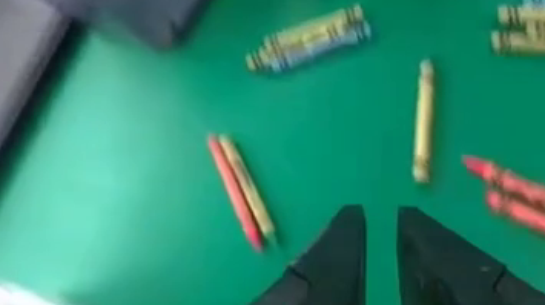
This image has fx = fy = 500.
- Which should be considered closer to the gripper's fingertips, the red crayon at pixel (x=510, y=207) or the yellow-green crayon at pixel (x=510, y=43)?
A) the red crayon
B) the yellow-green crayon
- A
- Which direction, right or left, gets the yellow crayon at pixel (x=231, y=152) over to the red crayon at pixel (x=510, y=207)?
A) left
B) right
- B
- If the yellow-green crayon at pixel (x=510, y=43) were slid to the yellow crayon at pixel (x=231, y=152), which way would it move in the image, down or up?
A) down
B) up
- A
